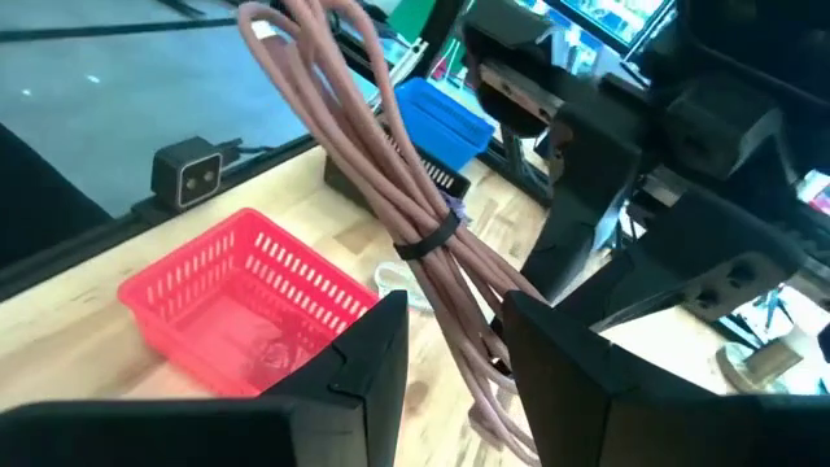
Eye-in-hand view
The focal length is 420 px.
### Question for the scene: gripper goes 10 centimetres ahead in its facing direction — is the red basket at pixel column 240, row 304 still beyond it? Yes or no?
yes

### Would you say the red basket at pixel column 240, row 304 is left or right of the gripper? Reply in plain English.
To center on the red basket at pixel column 240, row 304, the arm must translate left.

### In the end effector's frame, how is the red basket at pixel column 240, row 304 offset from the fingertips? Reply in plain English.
Using the gripper's own axes, the move from the fingertips to the red basket at pixel column 240, row 304 is 15.1 centimetres to the left, 10.7 centimetres down and 18.8 centimetres forward.

